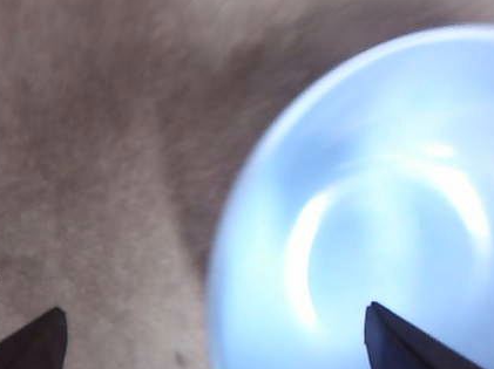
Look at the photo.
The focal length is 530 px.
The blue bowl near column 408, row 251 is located 8.1 centimetres from the end effector's fingertips.
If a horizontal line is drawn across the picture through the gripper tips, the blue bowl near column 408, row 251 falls above it.
